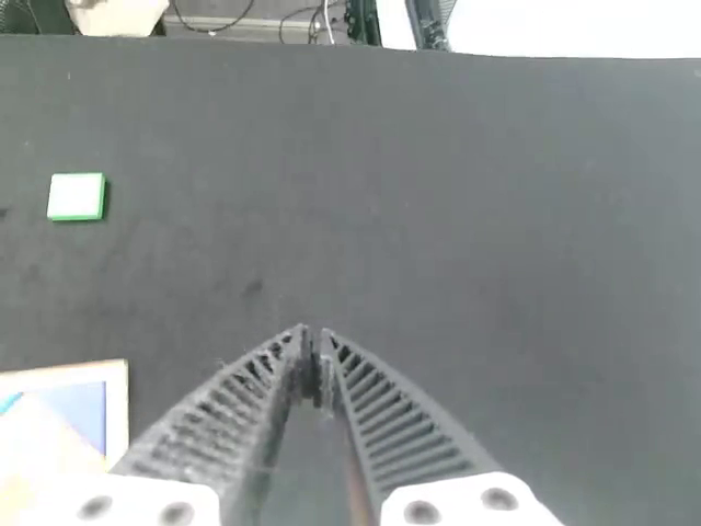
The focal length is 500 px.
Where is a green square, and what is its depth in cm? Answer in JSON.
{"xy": [78, 196], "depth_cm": 36.5}
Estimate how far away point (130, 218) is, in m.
0.37
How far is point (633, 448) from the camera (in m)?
0.35
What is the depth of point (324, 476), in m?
0.32
